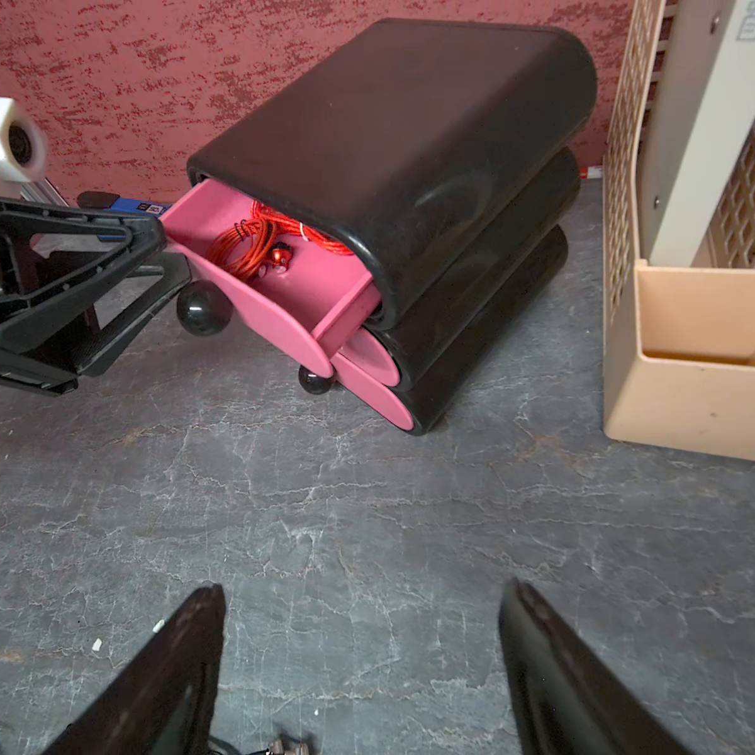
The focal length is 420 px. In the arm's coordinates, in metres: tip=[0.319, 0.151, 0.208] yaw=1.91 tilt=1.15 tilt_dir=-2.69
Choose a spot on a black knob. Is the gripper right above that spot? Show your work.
Black knob: at (202, 305)
Going straight down, the gripper lands at: (443, 687)
Offset right in the picture: about -0.104 m
Offset up in the picture: about 0.161 m
Picture right, in the arm's axes = (cos(yaw), sin(yaw)) = (cos(1.91), sin(1.91)) = (-0.333, 0.943)
Picture up, in the arm's axes = (-sin(yaw), cos(yaw)) = (-0.943, -0.333)
Move = offset right * picture right + offset up * picture up = -0.104 * (-0.333, 0.943) + 0.161 * (-0.943, -0.333) = (-0.117, -0.152) m
Target = tip + move = (0.319, 0.151) + (-0.117, -0.152) = (0.202, -0.001) m
Distance to move = sqrt((-0.117)^2 + (-0.152)^2) = 0.192 m
Lined up (within 0.02 m)? 0.192 >= 0.02, so no
